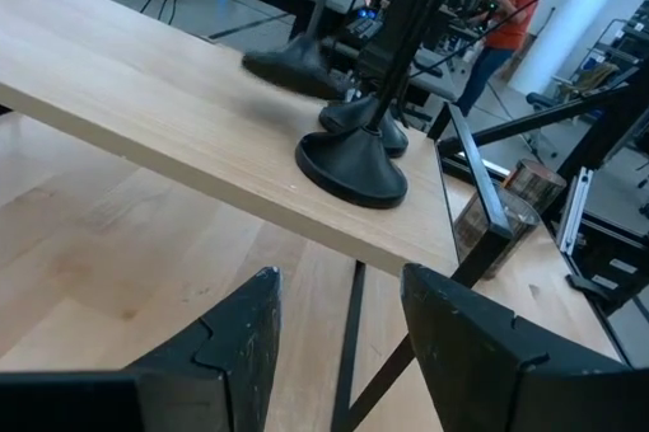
The lateral move that lines the hand up with the black frame rail at pixel (349,414) is 21 mm right.
From where the picture was taken, the black frame rail at pixel (349,414) is about 257 mm away.
In the gripper frame, the vertical correction needed to align with the black frame rail at pixel (349,414) is 155 mm down.
